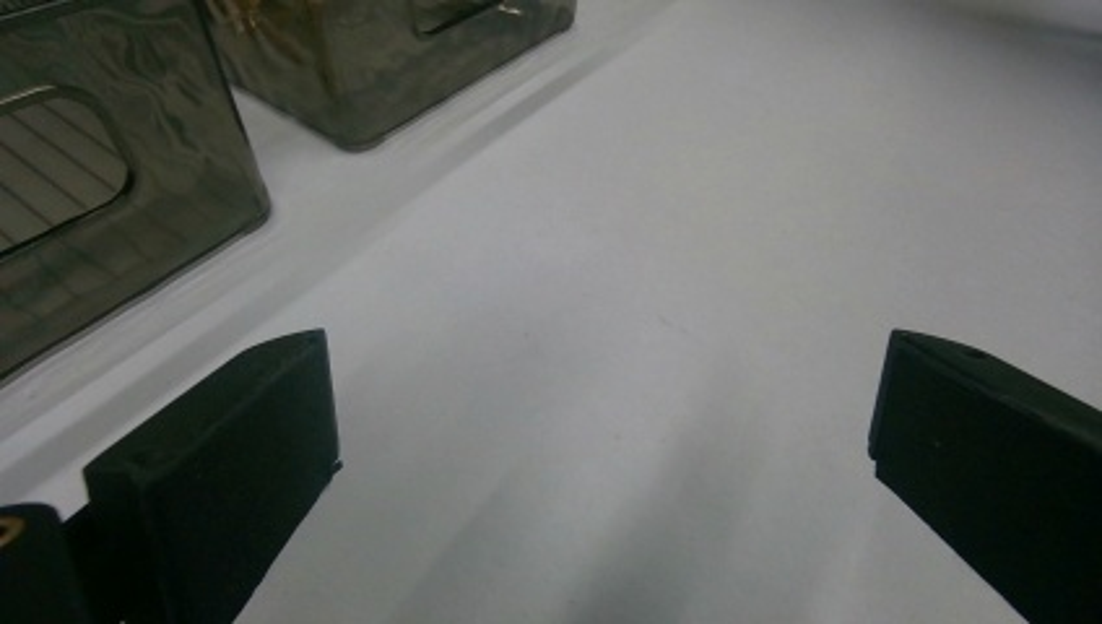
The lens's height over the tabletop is 13.4 cm.
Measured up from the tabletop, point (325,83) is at 2.8 cm.
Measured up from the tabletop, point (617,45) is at 0.0 cm.
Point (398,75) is 2.4 cm above the tabletop.
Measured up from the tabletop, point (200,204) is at 2.0 cm.
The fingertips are 4.2 cm off the tabletop.
